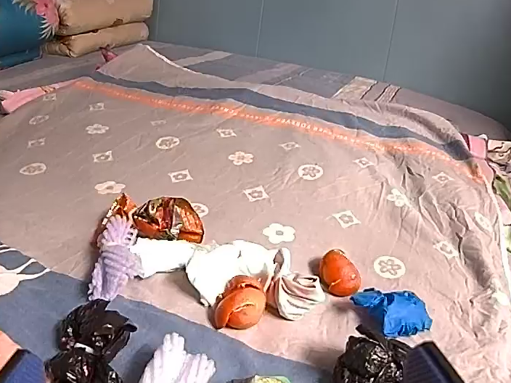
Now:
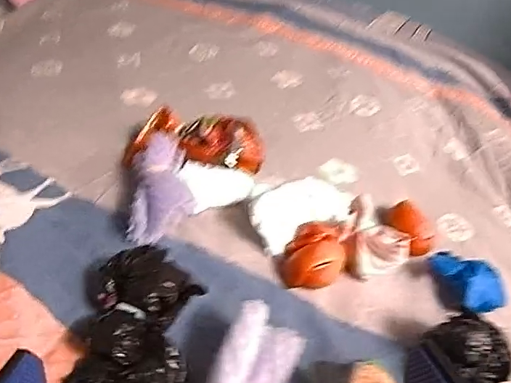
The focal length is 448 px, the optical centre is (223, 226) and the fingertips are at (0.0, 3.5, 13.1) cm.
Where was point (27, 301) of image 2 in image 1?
[9, 345]
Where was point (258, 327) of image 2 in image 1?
[175, 353]
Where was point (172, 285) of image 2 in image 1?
[111, 326]
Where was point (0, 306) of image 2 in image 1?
out of view
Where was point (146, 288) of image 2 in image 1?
[93, 329]
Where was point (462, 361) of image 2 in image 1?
[361, 373]
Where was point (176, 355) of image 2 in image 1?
[115, 377]
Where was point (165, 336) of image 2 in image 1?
[109, 365]
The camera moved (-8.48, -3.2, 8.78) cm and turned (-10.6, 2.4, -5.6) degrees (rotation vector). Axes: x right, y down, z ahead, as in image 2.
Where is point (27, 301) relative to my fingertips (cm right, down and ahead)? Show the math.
Same point in image 1: (9, 345)
Lens distortion: too large to triangulate
Depth ≈ 29.7 cm
Right of the camera ≈ -14.1 cm
Down from the camera ≈ 5.4 cm
Offset = (right, down, depth) - fingertips = (-14.1, 5.4, 29.7) - (0.0, 3.5, 13.1) = (-14.1, 1.9, 16.6) cm
Is that point where the fingertips would close? no
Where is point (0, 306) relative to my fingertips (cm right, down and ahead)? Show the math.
Same point in image 1: out of view, so can't triangulate
Depth ≈ 28.5 cm
Right of the camera ≈ -15.8 cm
Down from the camera ≈ 5.7 cm
Offset = (right, down, depth) - fingertips = (-15.8, 5.7, 28.5) - (0.0, 3.5, 13.1) = (-15.8, 2.2, 15.4) cm
Is that point where the fingertips would close? no
